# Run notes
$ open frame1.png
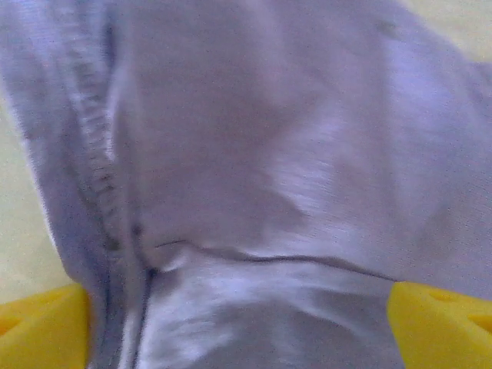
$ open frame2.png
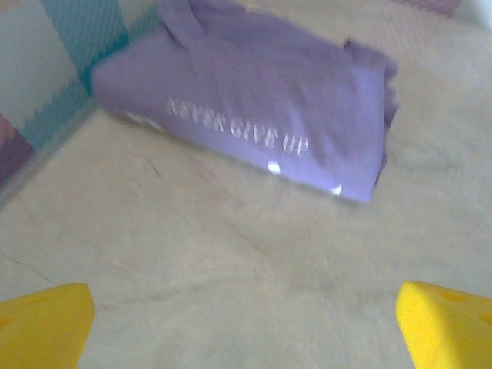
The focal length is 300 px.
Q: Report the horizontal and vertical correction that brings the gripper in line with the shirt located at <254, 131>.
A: 0.9 cm to the right, 0.7 cm up
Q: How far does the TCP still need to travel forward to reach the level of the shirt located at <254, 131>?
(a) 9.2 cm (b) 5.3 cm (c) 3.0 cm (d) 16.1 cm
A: (d) 16.1 cm
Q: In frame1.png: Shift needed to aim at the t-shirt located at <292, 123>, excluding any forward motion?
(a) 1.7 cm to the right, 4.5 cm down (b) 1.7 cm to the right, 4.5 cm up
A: (b) 1.7 cm to the right, 4.5 cm up
